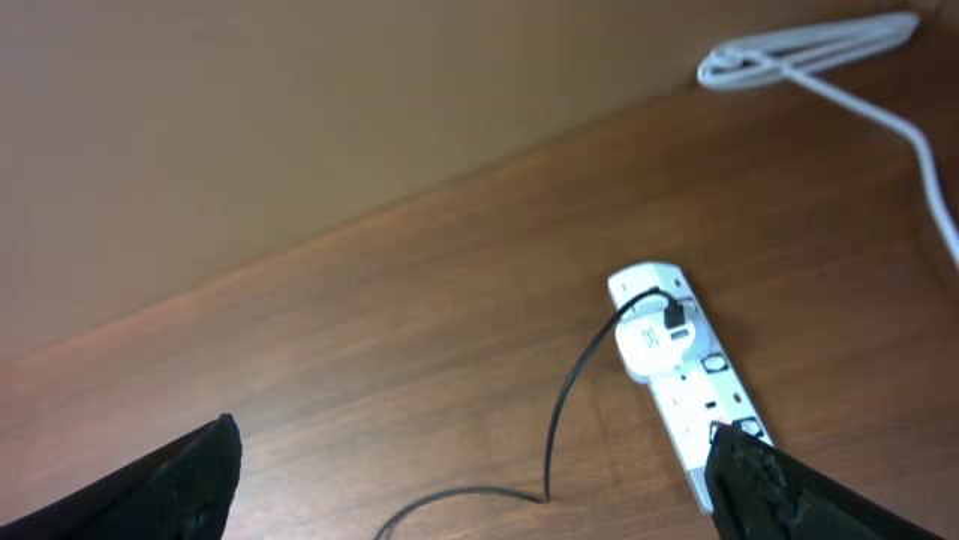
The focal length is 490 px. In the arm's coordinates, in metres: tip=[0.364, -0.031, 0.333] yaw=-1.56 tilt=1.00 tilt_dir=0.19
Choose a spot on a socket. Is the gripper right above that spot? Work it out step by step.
Socket: pixel (700, 396)
Where the gripper would land: (594, 534)
Gap right in the image ~ 0.095 m
Gap up in the image ~ 0.093 m
Image right, in the arm's axes = (cos(yaw), sin(yaw)) = (cos(-1.56), sin(-1.56)) = (0.011, -1.000)
Image up, in the arm's axes = (-sin(yaw), cos(yaw)) = (1.000, 0.011)
Move = gap right * image right + gap up * image up = 0.095 * (0.011, -1.000) + 0.093 * (1.000, 0.011) = (0.094, -0.094) m
Target = tip + move = (0.364, -0.031) + (0.094, -0.094) = (0.458, -0.125) m
Length of the move = sqrt(0.094**2 + (-0.094)**2) = 0.133 m
Lined up (within 0.02 m)? 0.133 >= 0.02, so no
